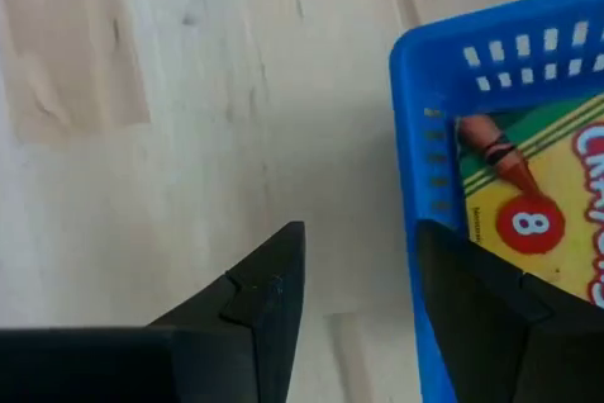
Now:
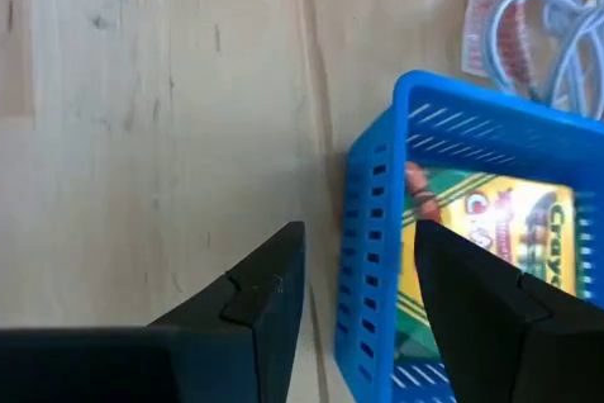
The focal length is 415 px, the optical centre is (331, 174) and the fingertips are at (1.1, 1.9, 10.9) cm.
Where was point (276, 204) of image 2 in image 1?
[380, 174]
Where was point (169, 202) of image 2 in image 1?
[277, 183]
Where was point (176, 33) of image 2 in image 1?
[259, 14]
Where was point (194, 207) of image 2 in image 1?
[301, 186]
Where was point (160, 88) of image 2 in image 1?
[252, 72]
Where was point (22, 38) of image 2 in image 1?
[128, 52]
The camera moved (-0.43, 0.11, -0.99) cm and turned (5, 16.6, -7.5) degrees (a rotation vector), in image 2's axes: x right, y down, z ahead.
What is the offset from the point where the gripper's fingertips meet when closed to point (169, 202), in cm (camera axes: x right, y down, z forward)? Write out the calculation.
Match in image 1: (277, 183)
Lens distortion: small
Corrected for the turn = (277, 183) rotated by (-5, -16.6, 7.5) degrees = (142, 206)
Disparity in x = 142 - 169 = -27 px
Pixels from centre = 142 - 331 = -189 px
Depth = (focal length * move right - pixels from centre * move ahead) / disparity = (415 * (-0.43) - (-189) * (-0.99)) / (-27) = (-178.45 - 187.11) / (-27) = -365.56 / (-27) = 13.5 cm
Right of the camera = (x - centre x) * depth / focal length = (169 - 331) * 13.5 / 415 = -5.3 cm
Down from the camera = (y - centre y) * depth / focal length = (202 - 174) * 13.5 / 415 = 0.9 cm
From the fingertips = (right, down, depth) - fingertips = (-5.3, 0.9, 13.5) - (1.1, 1.9, 10.9) = (-6.4, -1.0, 2.6) cm
Between the fingers? no
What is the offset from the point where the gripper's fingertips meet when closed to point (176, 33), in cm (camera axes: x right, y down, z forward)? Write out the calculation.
Match in image 1: (259, 14)
Lens distortion: small
Corrected for the turn = (259, 14) rotated by (-5, -16.6, 7.5) degrees = (151, 26)
Disparity in x = 151 - 176 = -25 px
Pixels from centre = 151 - 331 = -180 px
Depth = (focal length * move right - pixels from centre * move ahead) / disparity = (415 * (-0.43) - (-180) * (-0.99)) / (-25) = (-178.45 - 178.2) / (-25) = -356.65 / (-25) = 14.3 cm
Right of the camera = (x - centre x) * depth / focal length = (176 - 331) * 14.3 / 415 = -5.3 cm
Down from the camera = (y - centre y) * depth / focal length = (33 - 174) * 14.3 / 415 = -4.9 cm
From the fingertips = (right, down, depth) - fingertips = (-5.3, -4.9, 14.3) - (1.1, 1.9, 10.9) = (-6.4, -6.8, 3.4) cm
Between the fingers? no
